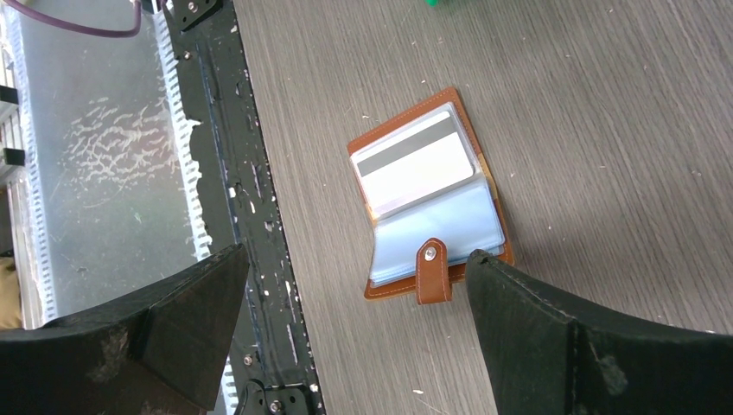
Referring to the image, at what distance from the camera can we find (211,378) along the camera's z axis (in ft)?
0.383

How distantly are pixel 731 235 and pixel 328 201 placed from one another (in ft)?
0.908

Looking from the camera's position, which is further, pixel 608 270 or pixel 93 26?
pixel 93 26

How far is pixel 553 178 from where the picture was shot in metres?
0.257

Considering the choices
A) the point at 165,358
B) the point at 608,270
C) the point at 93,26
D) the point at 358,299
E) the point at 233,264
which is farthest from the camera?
the point at 93,26

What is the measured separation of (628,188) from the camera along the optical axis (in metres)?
0.236

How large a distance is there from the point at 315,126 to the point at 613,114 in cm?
23.6

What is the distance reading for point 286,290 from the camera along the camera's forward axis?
365 millimetres

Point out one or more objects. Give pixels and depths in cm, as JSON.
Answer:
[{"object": "leather wallet", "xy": [427, 185], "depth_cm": 28.9}]

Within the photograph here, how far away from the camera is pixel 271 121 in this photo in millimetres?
378

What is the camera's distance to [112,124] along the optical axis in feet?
1.665

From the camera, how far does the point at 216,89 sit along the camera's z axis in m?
0.417

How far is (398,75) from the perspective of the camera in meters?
0.314

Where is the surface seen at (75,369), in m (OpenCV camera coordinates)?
(-0.048, 0.026, 0.061)

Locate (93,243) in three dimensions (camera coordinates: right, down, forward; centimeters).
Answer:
(-37.9, 4.4, 52.3)

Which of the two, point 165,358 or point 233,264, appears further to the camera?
point 233,264

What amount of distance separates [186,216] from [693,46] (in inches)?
18.35

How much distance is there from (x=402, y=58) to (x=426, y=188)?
0.372ft
